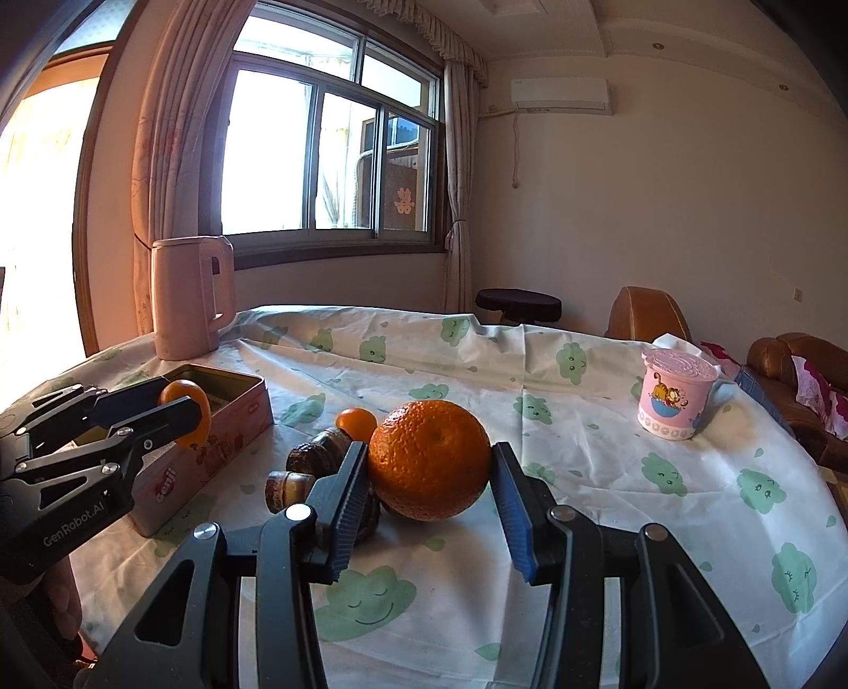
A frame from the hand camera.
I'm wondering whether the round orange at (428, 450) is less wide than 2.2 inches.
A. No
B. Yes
B
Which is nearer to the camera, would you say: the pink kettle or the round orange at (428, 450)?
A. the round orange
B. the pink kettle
A
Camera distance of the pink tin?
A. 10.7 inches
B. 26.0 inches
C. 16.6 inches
A
